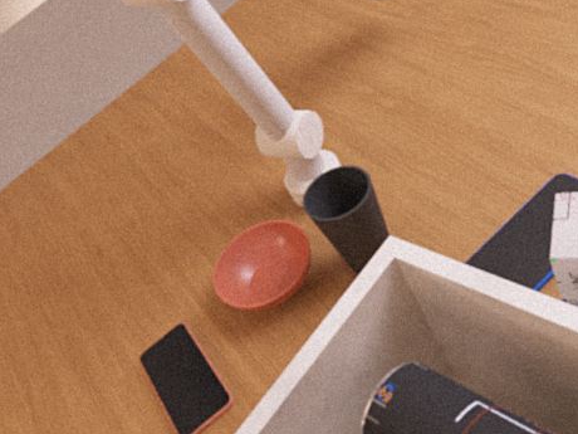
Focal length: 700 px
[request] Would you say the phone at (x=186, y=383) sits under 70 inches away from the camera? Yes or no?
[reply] Yes.
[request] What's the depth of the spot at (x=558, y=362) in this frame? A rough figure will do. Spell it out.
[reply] Seventeen inches.
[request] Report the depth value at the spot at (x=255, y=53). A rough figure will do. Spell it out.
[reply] Forty-six inches.
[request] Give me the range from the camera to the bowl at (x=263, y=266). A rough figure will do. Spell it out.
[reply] Thirty-three inches.
